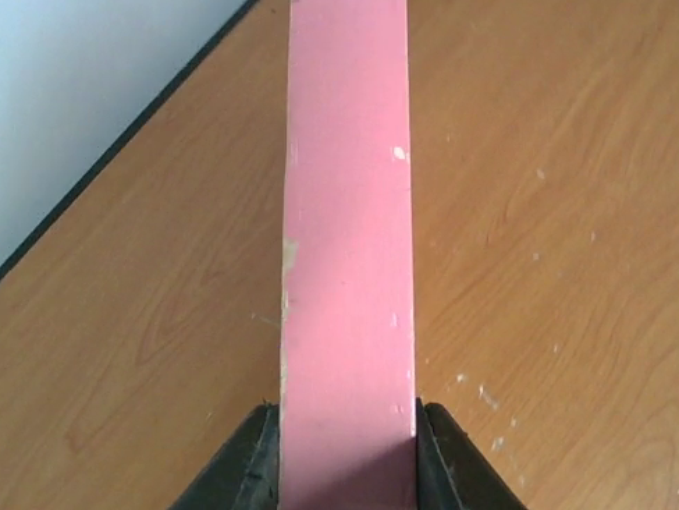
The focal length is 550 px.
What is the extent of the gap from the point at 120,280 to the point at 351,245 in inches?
19.74

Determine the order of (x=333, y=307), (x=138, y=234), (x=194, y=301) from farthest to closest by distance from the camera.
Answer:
(x=138, y=234), (x=194, y=301), (x=333, y=307)

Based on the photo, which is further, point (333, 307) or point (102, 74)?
point (102, 74)

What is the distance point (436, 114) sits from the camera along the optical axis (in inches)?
20.09

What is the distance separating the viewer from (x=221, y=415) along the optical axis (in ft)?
1.516

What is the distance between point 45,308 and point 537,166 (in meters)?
0.493

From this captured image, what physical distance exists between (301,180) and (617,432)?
0.385m

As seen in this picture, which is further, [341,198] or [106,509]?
[106,509]

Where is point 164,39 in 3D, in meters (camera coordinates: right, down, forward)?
(-0.195, -0.239, 0.596)

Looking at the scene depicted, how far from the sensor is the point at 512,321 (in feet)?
1.404

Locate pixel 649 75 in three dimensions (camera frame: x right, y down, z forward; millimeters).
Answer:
(272, -157, 470)

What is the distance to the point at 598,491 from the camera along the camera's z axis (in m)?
0.375

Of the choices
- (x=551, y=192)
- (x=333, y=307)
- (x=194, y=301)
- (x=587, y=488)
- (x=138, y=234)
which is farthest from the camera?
(x=138, y=234)

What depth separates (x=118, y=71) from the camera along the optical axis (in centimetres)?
57.4

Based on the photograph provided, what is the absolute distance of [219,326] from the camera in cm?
49.1

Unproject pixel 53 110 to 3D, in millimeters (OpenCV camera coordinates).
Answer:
(-289, -145, 541)

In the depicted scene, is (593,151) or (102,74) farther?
(102,74)

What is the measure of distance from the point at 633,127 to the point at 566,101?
0.060 metres

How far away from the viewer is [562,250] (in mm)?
437

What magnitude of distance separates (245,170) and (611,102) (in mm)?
344

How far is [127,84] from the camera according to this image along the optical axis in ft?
1.934

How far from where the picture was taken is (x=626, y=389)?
391mm

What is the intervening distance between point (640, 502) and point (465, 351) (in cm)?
15.1
